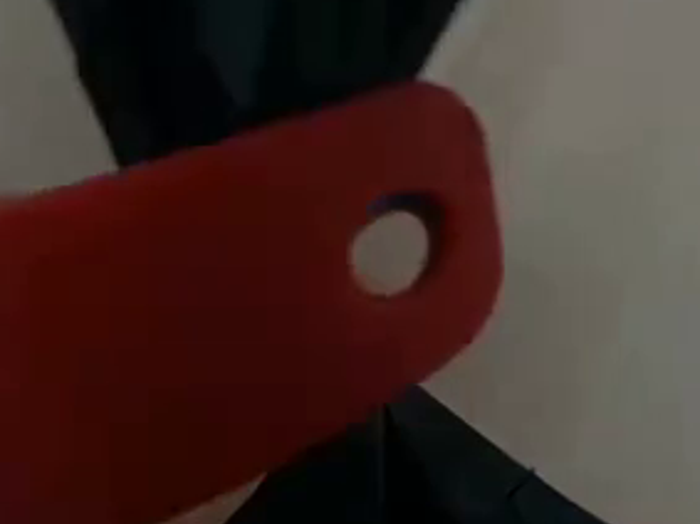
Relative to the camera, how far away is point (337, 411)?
73mm

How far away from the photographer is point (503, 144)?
0.148 metres

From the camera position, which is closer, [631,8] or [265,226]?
[265,226]

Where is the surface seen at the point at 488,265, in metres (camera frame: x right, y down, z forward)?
(0.013, 0.000, 0.079)

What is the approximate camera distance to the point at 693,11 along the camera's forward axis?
156 millimetres

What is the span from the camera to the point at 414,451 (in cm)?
8.2

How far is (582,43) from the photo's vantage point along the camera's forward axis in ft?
0.503

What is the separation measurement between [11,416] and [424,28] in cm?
5.1

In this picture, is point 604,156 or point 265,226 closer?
point 265,226

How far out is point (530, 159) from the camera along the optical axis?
5.80 inches

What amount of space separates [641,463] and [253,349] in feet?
0.304

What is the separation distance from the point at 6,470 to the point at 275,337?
0.081 ft

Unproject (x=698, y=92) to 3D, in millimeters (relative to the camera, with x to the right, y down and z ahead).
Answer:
(65, -32, 153)

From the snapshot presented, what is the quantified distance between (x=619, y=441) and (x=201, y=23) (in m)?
0.105

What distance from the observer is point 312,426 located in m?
0.073

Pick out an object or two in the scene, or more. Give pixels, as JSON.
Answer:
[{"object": "red handle", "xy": [357, 275]}]

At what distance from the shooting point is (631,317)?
14.2 cm
